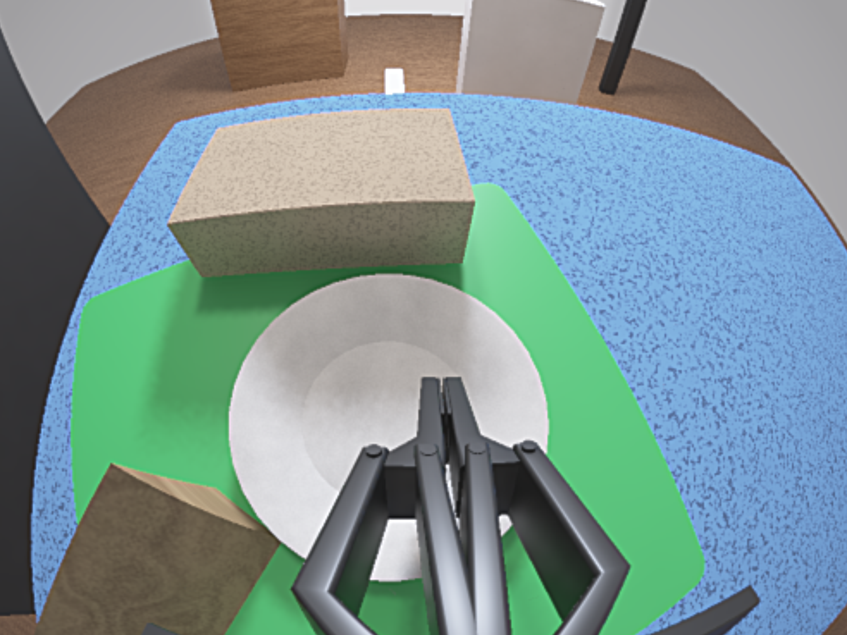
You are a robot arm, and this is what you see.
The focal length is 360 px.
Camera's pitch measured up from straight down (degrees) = 29 deg
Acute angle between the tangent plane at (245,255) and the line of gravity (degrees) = 0 deg
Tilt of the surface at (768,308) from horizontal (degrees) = 0 deg
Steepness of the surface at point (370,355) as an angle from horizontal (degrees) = 0 deg
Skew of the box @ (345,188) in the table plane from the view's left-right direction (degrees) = 5 deg
